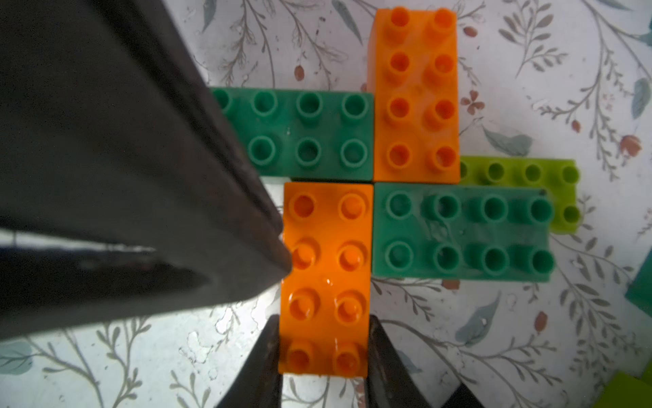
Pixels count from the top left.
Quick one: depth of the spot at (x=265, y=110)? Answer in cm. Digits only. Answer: 9
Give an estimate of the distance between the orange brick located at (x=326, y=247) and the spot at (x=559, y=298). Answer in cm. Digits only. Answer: 13
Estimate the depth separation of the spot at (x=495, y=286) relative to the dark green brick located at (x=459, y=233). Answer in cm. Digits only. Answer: 3
